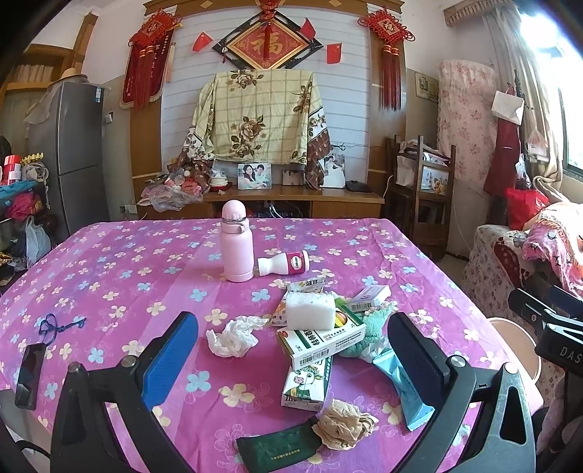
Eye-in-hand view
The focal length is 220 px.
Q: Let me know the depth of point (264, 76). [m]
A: Approx. 1.283 m.
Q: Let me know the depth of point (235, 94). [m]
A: Approx. 1.323 m.
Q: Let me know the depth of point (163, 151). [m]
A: Approx. 1.547 m.
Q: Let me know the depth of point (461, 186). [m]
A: Approx. 1.366 m.
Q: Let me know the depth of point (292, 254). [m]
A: Approx. 0.489 m.
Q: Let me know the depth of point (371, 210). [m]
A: Approx. 1.576 m.
